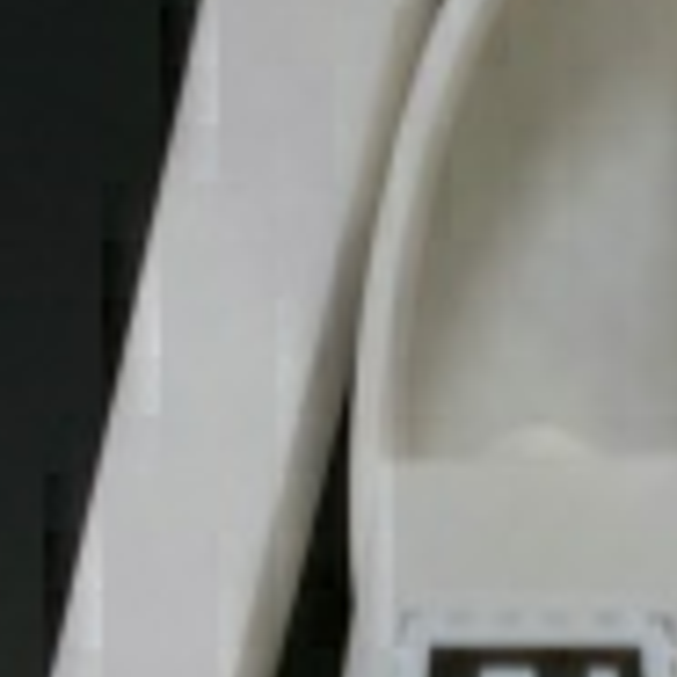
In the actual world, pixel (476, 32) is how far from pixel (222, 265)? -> 1.3 inches
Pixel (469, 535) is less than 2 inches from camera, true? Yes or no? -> No
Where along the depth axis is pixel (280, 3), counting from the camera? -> 5.3 inches
